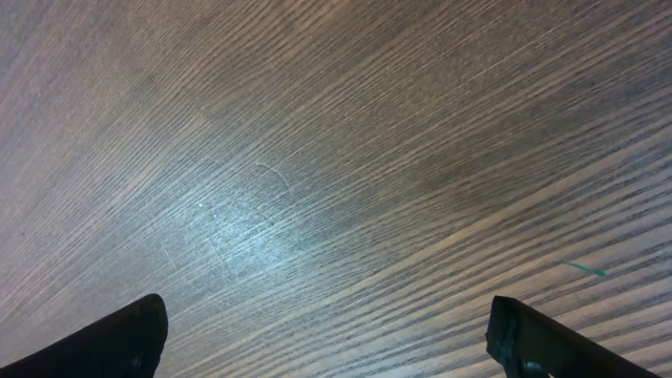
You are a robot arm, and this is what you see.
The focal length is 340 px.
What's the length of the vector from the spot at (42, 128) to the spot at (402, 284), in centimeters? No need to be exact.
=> 29
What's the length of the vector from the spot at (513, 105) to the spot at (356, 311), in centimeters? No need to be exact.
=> 13
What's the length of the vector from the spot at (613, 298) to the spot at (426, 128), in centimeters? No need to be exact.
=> 10
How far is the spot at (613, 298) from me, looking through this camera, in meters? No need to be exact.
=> 0.14
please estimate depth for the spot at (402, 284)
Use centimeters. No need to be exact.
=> 17
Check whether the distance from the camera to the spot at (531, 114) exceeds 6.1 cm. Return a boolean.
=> true
